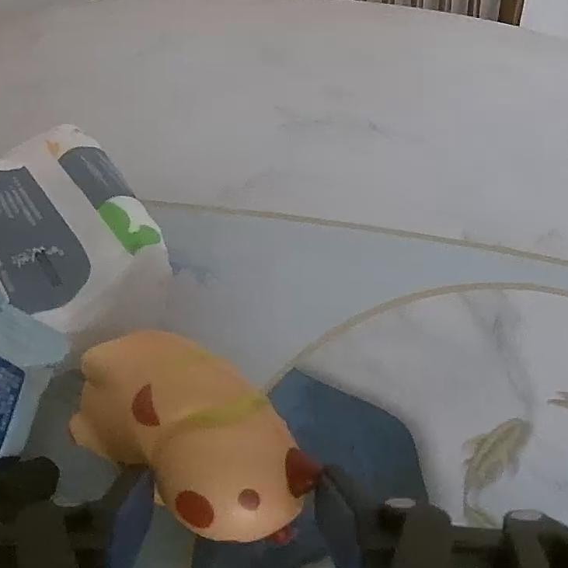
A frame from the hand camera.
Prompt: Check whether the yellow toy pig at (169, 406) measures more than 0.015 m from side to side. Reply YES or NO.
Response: YES

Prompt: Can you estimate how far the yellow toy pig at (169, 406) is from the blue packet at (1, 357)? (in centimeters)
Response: Approximately 6.7 cm.

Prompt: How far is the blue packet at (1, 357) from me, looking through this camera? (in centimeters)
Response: Around 17.0 cm.

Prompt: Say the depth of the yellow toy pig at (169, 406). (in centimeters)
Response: 13.7 cm, roughly.

